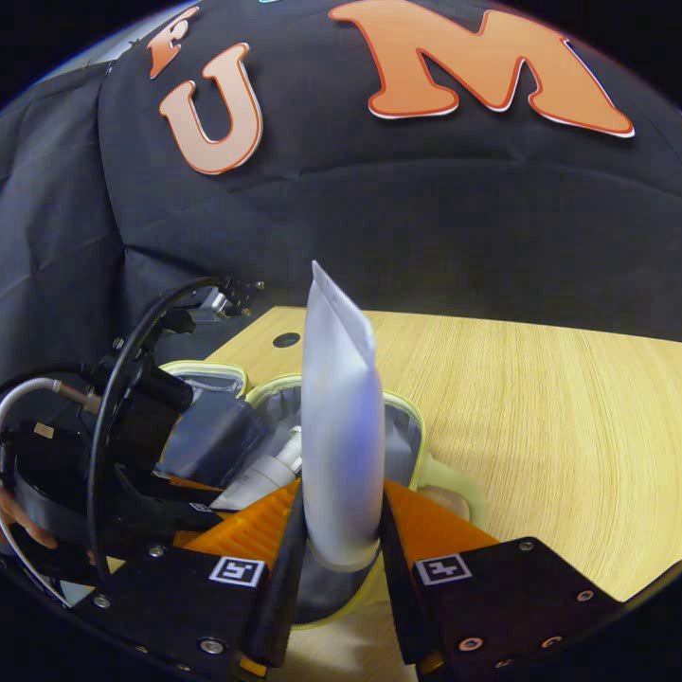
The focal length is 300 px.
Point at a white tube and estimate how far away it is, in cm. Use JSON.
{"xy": [340, 416], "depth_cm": 9.2}
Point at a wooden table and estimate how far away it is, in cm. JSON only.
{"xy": [578, 426], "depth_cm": 25.1}
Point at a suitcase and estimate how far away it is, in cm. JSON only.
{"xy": [408, 426], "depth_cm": 27.3}
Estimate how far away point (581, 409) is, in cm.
26.7
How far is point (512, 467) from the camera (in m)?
0.24
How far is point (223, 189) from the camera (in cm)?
45.1
